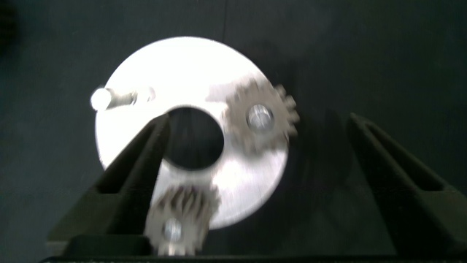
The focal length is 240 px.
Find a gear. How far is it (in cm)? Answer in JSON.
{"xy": [261, 115], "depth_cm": 13.6}
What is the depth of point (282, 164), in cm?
16.4
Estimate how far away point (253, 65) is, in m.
0.151
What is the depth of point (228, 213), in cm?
17.7
